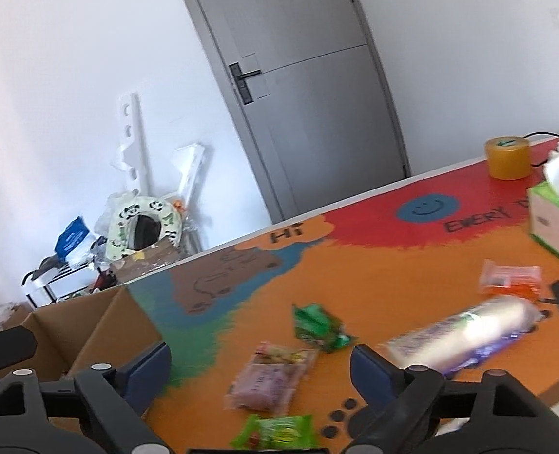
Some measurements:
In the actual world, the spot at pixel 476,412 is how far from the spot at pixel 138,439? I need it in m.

0.072 m.

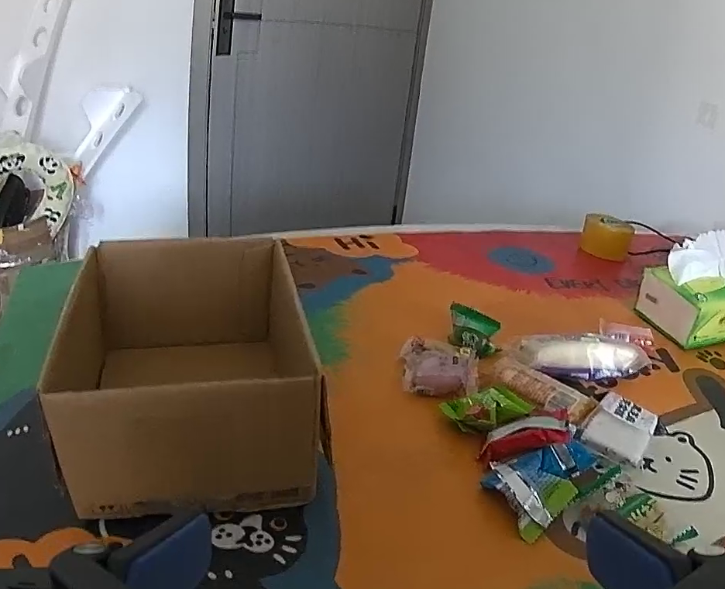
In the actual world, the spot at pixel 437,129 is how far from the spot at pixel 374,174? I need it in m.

0.356 m.

